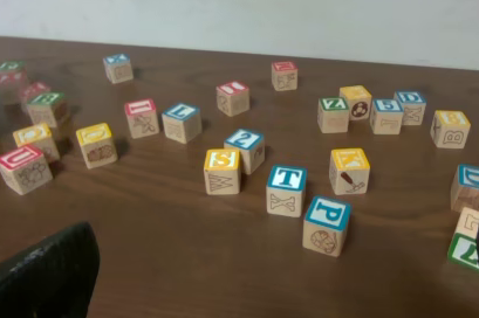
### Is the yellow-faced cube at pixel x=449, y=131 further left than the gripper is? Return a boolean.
false

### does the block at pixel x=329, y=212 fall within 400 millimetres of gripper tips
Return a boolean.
true

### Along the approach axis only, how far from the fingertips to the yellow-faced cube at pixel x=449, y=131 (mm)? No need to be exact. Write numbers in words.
two hundred ninety-one millimetres

